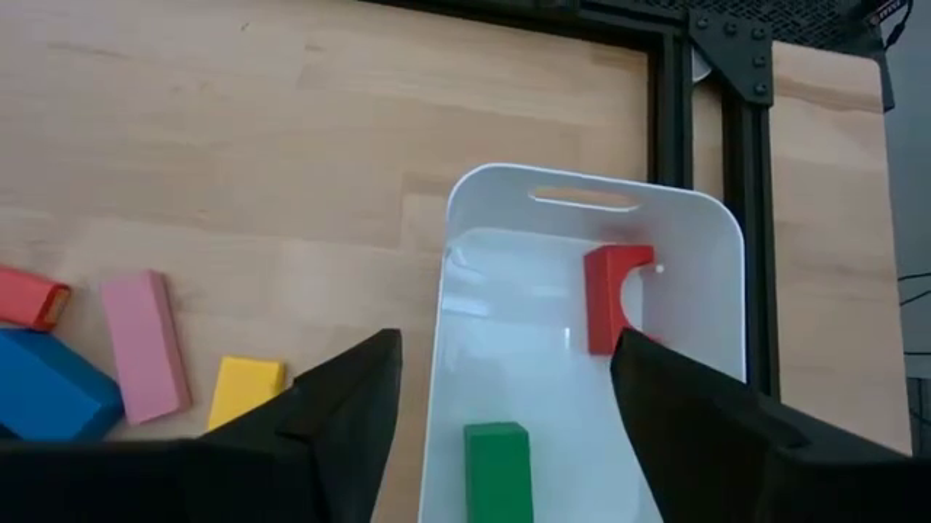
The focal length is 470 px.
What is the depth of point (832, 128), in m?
0.34
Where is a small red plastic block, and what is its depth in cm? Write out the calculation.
Position in the image: (34, 297)
Edges: (22, 325), (36, 276)
Span in pixels = sqrt((36 - 22)**2 + (325 - 276)**2) = 51 px
Actual span ~ 2.4 cm
Depth = focal length * actual span / span in pixels = 470 * 2.4 / 51 = 22.1 cm
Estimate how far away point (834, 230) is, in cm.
32.4
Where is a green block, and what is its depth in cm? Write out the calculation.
Position in the image: (499, 491)
Edges: (465, 475), (529, 471)
Span in pixels = sqrt((529 - 465)**2 + (475 - 471)**2) = 64 px
Actual span ~ 3.2 cm
Depth = focal length * actual span / span in pixels = 470 * 3.2 / 64 = 23.5 cm
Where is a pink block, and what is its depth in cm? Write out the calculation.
Position in the image: (150, 368)
Edges: (129, 275), (160, 414)
Span in pixels = sqrt((160 - 129)**2 + (414 - 275)**2) = 142 px
Actual span ~ 7.2 cm
Depth = focal length * actual span / span in pixels = 470 * 7.2 / 142 = 23.8 cm
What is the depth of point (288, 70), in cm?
28.4
